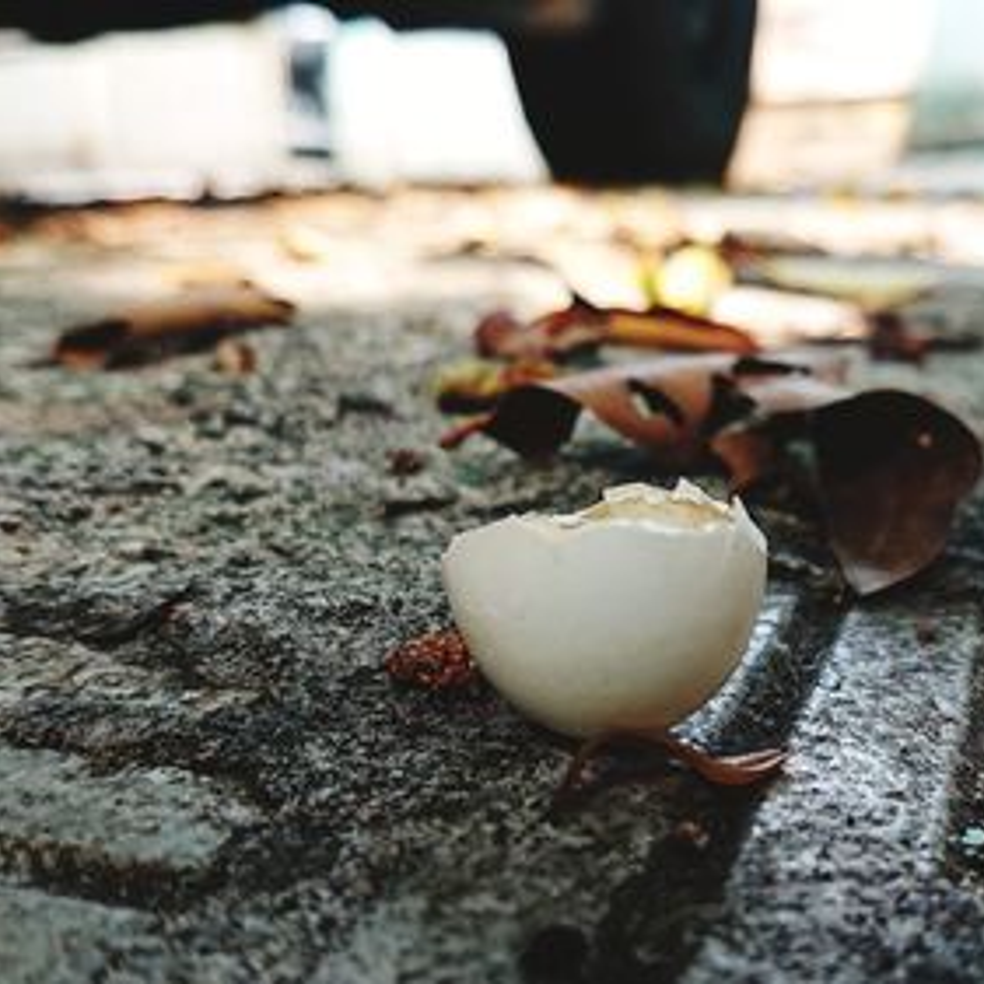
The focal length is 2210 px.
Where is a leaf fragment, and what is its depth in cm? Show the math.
Location: (751, 432)
Edges: (513, 390), (968, 488)
Size in the image = √((968 − 513)² + (488 − 390)²) = 465 px
Real size ≈ 7.9 cm
Depth = focal length × real size / size in the image = 2210 × 7.9 / 465 = 37.5 cm
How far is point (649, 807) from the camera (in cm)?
27.1
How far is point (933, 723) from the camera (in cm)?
30.1
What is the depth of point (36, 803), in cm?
26.4
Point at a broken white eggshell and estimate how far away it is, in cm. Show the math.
Location: (611, 607)
Edges: (460, 628), (765, 579)
Size in the image = √((765 − 460)² + (628 − 579)²) = 309 px
Real size ≈ 3.8 cm
Depth = focal length × real size / size in the image = 2210 × 3.8 / 309 = 27.2 cm
